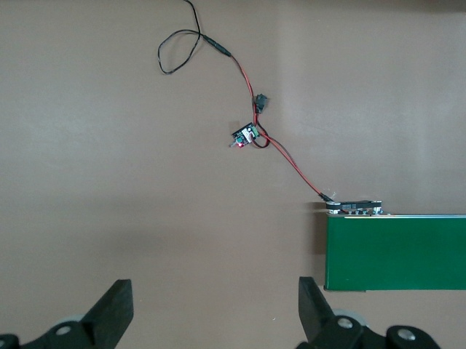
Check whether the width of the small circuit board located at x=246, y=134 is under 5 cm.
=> yes
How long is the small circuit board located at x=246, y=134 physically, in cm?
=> ~6.3 cm
